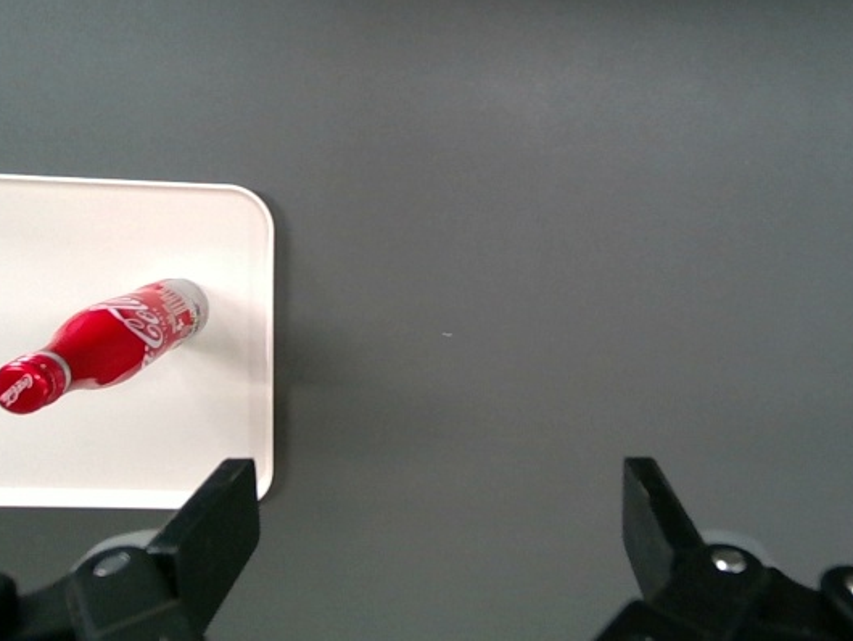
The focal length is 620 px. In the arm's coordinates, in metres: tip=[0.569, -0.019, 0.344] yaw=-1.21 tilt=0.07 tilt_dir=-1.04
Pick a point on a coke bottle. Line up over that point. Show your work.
Coke bottle: at (103, 345)
Spot straight below the gripper: (433, 271)
Gap right in the image ~ -0.196 m
Gap up in the image ~ -0.020 m
Image right, in the arm's axes = (cos(yaw), sin(yaw)) = (cos(-1.21), sin(-1.21)) = (0.353, -0.936)
Image up, in the arm's axes = (-sin(yaw), cos(yaw)) = (0.936, 0.353)
Move = gap right * image right + gap up * image up = -0.196 * (0.353, -0.936) + (-0.020) * (0.936, 0.353) = (-0.088, 0.176) m
Goal = tip + move = (0.569, -0.019) + (-0.088, 0.176) = (0.481, 0.157) m
Length of the move = sqrt((-0.088)**2 + 0.176**2) = 0.197 m
Lined up to begin with (within 0.02 m)? 0.197 >= 0.02, so no
